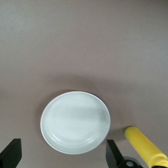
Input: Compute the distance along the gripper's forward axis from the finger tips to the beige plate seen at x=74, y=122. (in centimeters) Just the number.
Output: 26.0
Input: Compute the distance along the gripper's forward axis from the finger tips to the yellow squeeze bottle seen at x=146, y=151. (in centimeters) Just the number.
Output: 18.1
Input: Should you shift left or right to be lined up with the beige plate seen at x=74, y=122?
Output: right
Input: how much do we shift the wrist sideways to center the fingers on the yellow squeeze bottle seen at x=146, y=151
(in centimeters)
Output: right by 19.2
